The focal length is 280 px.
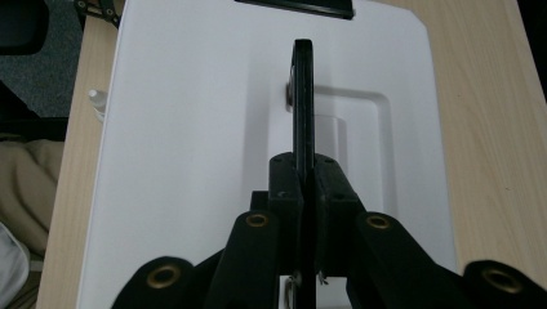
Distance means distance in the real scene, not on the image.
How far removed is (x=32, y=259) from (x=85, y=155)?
172 millimetres

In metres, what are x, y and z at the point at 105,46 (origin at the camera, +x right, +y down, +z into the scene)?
(-0.206, -0.132, 0.341)

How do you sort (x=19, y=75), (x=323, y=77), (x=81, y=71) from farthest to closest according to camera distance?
(x=19, y=75), (x=81, y=71), (x=323, y=77)

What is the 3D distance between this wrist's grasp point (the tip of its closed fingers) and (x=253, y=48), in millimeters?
76

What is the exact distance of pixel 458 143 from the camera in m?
0.351

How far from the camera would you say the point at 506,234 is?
1.065ft

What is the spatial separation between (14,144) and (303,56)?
462mm

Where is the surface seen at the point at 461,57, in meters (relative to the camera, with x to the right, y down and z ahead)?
(0.262, -0.136, 0.388)

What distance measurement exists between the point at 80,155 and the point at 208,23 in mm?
244

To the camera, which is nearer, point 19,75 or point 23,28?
point 23,28

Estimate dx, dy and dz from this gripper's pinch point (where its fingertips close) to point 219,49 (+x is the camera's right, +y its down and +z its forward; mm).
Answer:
(-37, -62, 34)

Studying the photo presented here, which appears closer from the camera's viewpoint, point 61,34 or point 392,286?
point 392,286

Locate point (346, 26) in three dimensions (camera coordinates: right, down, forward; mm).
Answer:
(42, -74, 162)

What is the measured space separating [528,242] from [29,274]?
60.0 cm

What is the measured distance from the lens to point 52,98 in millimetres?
976

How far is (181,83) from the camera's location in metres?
0.135

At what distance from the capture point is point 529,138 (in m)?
0.363

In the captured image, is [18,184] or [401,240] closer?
[401,240]

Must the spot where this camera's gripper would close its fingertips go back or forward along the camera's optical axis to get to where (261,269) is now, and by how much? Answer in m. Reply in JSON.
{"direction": "back", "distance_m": 0.059}

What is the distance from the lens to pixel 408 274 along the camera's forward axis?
52mm

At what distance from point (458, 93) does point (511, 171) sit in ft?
0.385

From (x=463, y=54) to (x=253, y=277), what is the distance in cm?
46.2

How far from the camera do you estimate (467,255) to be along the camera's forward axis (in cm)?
31.4

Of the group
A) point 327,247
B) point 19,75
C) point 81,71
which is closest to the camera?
point 327,247

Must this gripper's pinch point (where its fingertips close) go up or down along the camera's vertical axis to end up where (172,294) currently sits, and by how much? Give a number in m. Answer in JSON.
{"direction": "down", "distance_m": 0.019}

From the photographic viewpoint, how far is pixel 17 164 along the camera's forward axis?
36.2 cm

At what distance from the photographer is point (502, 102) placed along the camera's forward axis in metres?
0.374
